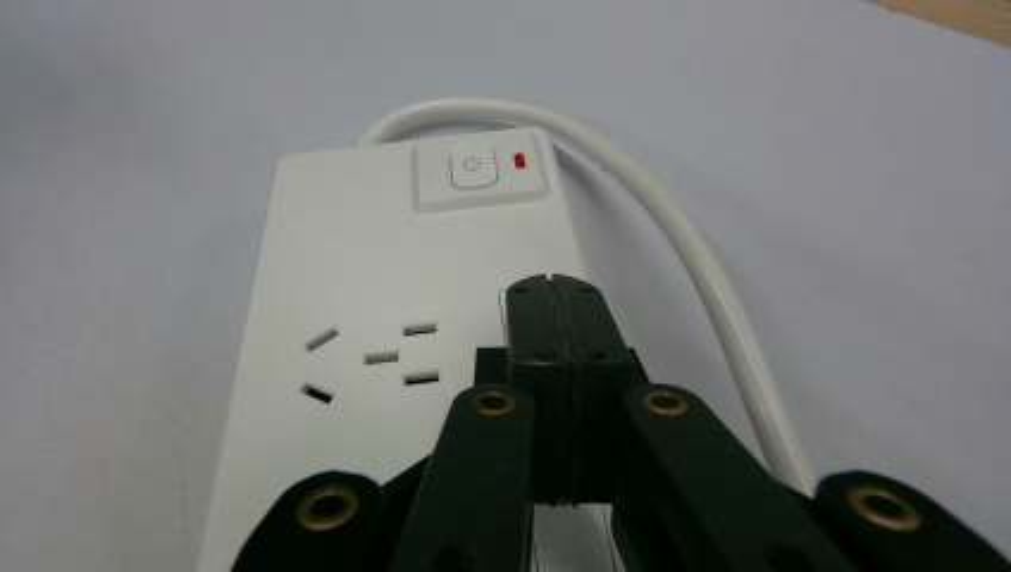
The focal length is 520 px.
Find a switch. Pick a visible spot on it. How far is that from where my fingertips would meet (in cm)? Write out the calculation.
Where the fingertips would meet: pixel (545, 316), depth ≈ 11.2 cm
Switch: pixel (473, 156), depth ≈ 15.2 cm
Ahead = object depth - fingertip depth = 15.2 - 11.2 = 4.0 cm
Right of the fingertips ≈ -1.8 cm
Down from the fingertips ≈ -4.4 cm
Distance = √(ahead² + right² + down²) = √(4.0² + (-1.8)² + (-4.4)²) = 6.2 cm
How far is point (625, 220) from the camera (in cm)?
17.3
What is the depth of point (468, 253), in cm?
13.4
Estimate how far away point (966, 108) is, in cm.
19.8
